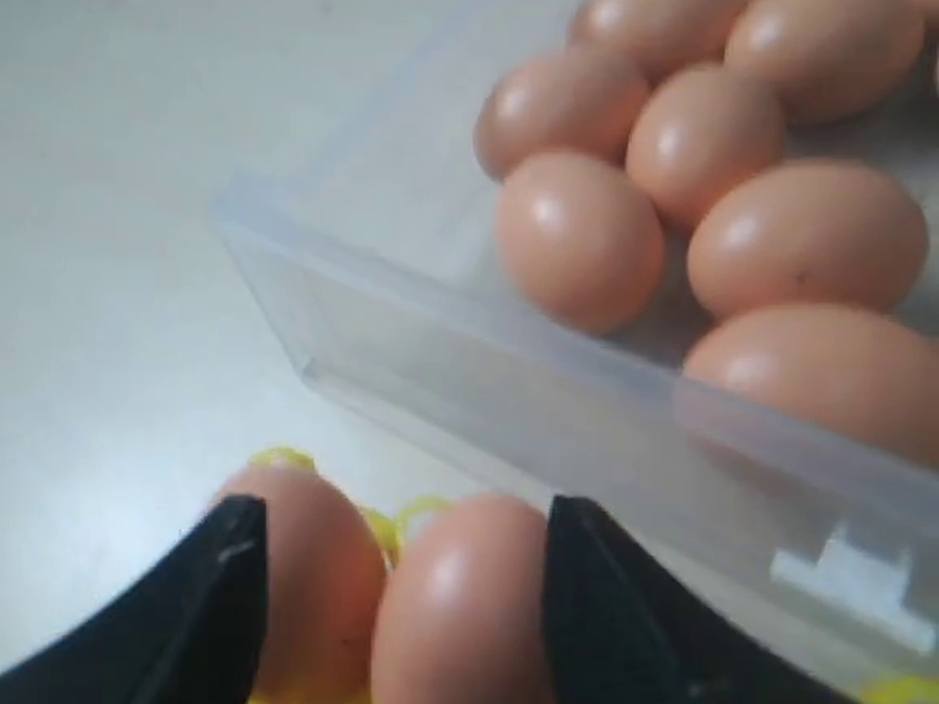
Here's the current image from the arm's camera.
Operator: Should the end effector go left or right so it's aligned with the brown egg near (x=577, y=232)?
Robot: right
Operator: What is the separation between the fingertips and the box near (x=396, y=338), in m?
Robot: 0.100
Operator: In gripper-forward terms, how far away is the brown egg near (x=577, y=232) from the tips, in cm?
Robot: 10.7
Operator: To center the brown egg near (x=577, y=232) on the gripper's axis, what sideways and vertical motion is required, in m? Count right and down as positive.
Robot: 0.045, -0.024
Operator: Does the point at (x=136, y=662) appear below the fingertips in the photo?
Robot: yes
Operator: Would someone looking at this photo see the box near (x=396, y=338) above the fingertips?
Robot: yes
